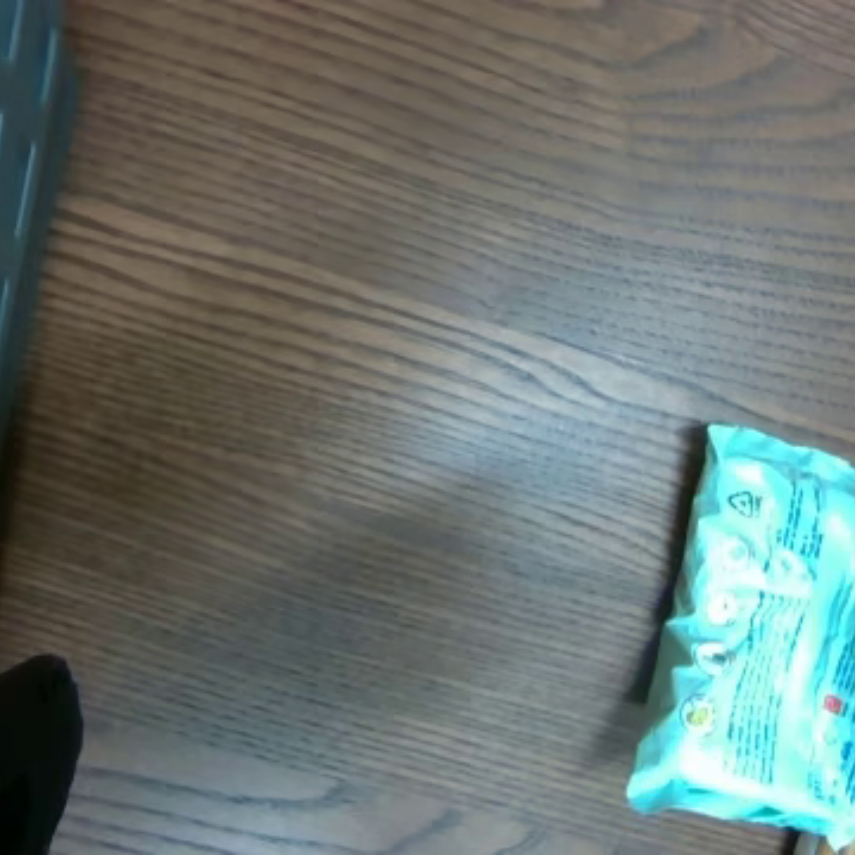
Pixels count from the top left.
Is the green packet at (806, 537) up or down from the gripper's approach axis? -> down
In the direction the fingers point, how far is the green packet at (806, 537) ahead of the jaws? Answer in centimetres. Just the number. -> 13.9
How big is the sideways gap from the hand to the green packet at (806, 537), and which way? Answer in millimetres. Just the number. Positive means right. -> 109
